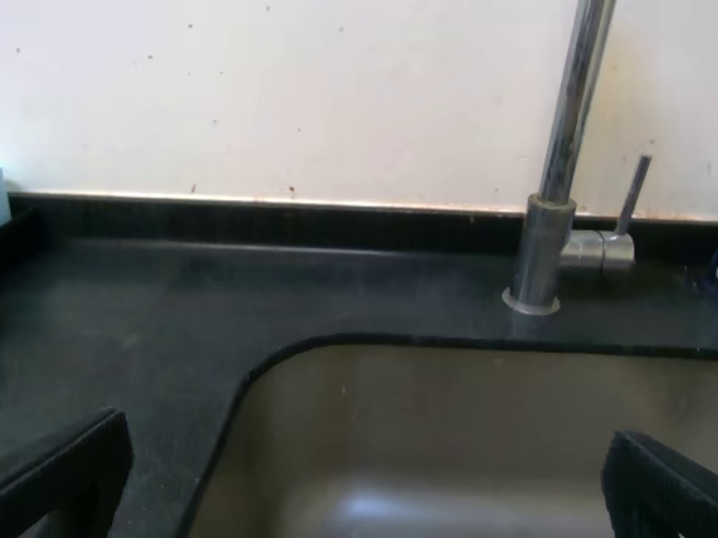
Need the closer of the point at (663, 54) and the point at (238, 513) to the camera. The point at (238, 513)
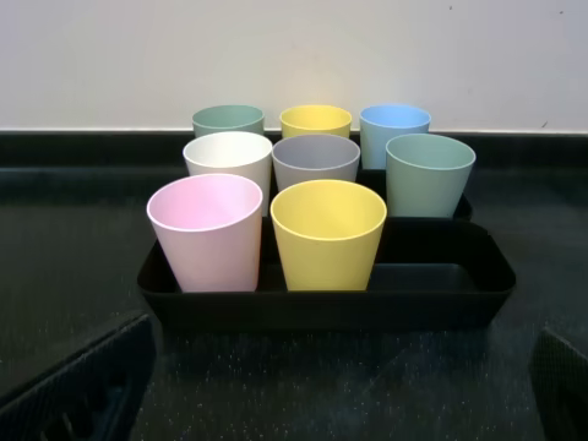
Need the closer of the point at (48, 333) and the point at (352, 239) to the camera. The point at (352, 239)
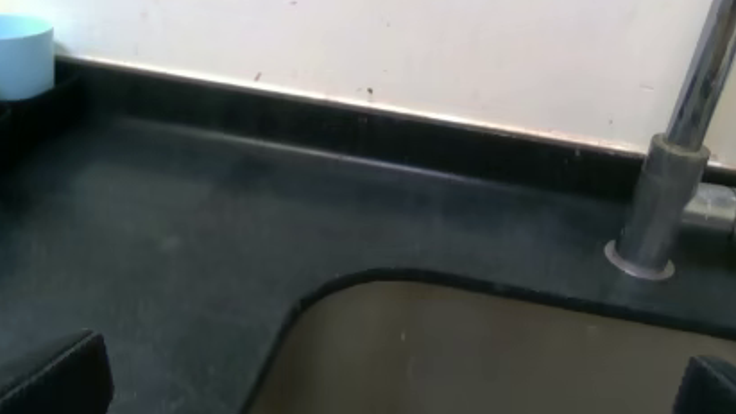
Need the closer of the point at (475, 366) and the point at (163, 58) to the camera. The point at (475, 366)
